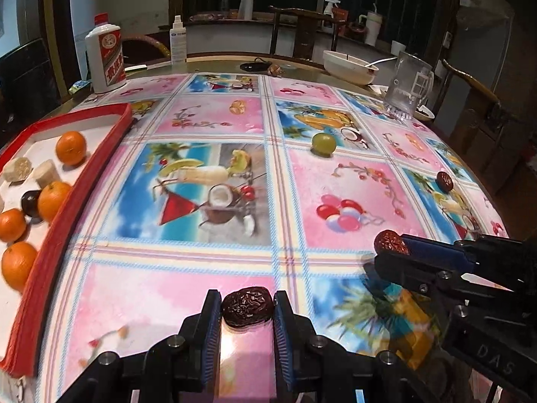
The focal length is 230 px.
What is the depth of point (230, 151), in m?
0.216
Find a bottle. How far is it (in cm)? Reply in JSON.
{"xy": [105, 76], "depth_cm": 31.9}
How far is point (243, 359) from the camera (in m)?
0.111
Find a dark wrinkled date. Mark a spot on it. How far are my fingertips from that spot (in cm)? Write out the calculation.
Where the fingertips would meet: at (246, 297), depth ≈ 13.1 cm
Dark wrinkled date: at (244, 307), depth ≈ 11.0 cm
Forward = object depth - fingertip depth = 11.0 - 13.1 = -2.1 cm
Right of the fingertips ≈ -0.1 cm
Down from the fingertips ≈ 0.0 cm
Distance = sqrt(forward^2 + right^2 + down^2) = sqrt((-2.1)^2 + (-0.1)^2 + 0.0^2) = 2.1 cm
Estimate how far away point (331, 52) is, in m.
0.545
